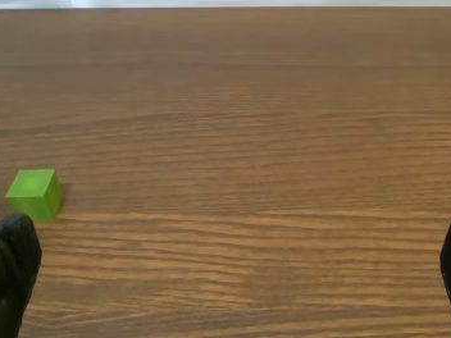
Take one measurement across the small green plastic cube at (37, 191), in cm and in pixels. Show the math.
Actual size ~ 3.6 cm
Edge pixels: (14, 180), (60, 203)
Size in pixels = sqrt((60 - 14)**2 + (203 - 180)**2) = 51 px
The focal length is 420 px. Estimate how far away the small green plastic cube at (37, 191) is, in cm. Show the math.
Depth = focal length * actual size / size in pixels = 420 * 3.6 / 51 = 29.6 cm
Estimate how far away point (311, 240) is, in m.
0.287
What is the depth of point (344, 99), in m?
0.423
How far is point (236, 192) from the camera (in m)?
0.322
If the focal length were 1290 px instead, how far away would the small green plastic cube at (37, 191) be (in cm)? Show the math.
Depth = focal length * actual size / size in pixels = 1290 * 3.6 / 51 = 91.1 cm
